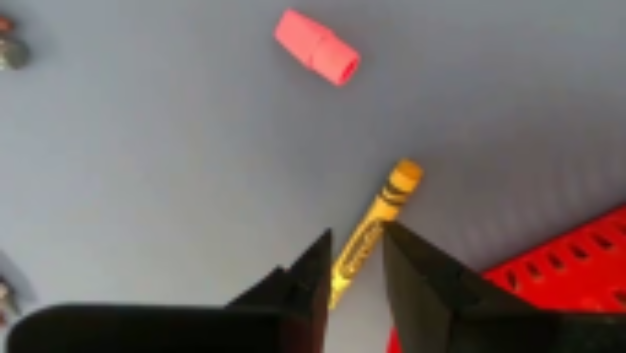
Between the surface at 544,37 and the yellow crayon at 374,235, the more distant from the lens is the yellow crayon at 374,235.
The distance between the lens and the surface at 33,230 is 15.3 cm.
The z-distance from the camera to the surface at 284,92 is 11.2 cm.
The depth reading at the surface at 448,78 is 10.3 cm.
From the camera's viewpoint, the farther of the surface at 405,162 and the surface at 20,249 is the surface at 20,249.
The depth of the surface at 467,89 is 10.3 cm.
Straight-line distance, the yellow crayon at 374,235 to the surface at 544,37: 7.8 cm.
